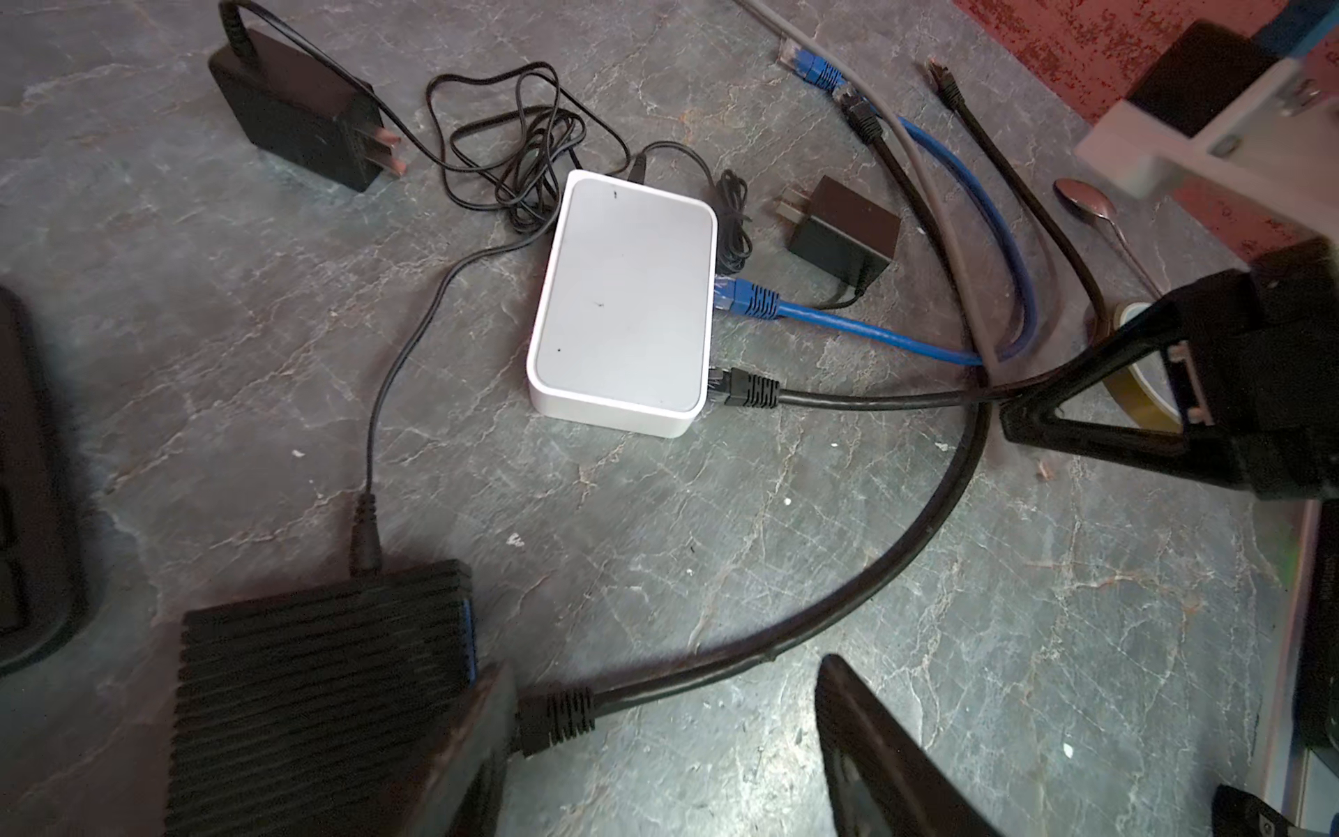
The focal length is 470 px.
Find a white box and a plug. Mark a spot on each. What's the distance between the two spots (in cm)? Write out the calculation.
White box: at (621, 338), depth ~ 18.6 cm
Plug: at (304, 114), depth ~ 18.1 cm
Difference across the image ~ 14.5 cm
Depth difference = 18.6 - 18.1 = 0.5 cm
Distance = sqrt(difference across the image**2 + depth difference**2) = sqrt(14.5**2 + 0.5**2) = 14.5 cm
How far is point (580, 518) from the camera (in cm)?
18.1
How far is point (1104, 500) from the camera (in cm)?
25.3
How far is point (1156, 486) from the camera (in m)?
0.27
